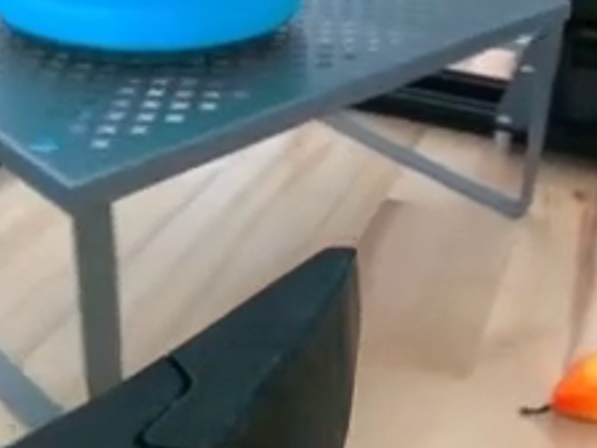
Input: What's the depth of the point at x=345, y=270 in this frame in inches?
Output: Approx. 3.9 inches
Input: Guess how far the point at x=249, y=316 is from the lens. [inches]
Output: Approx. 3.4 inches
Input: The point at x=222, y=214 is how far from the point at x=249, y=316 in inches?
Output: Approx. 19.2 inches
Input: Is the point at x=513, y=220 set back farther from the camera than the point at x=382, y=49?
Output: Yes
